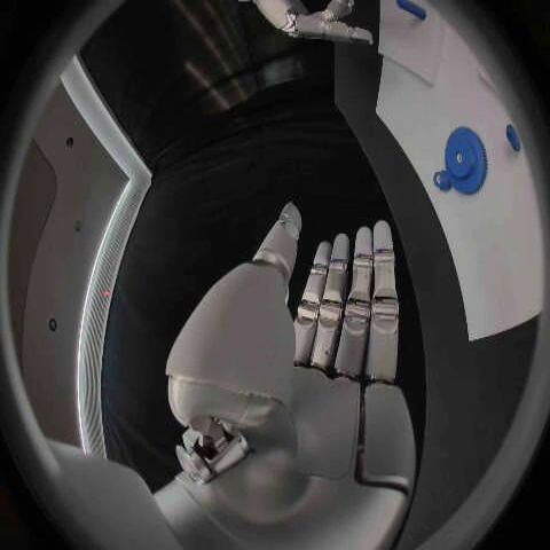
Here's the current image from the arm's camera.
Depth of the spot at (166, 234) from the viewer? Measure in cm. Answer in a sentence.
The spot at (166, 234) appears at a camera distance of 99.6 cm.
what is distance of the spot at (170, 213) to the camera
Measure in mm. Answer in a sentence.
The camera sees the spot at (170, 213) at a depth of 1046 mm.
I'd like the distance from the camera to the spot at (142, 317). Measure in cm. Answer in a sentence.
The distance from the camera to the spot at (142, 317) is 86.6 cm.
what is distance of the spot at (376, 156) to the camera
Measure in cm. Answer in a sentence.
From the lens, the spot at (376, 156) is about 26.8 cm away.
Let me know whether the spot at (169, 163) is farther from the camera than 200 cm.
No.
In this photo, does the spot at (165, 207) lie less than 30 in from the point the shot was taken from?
No.
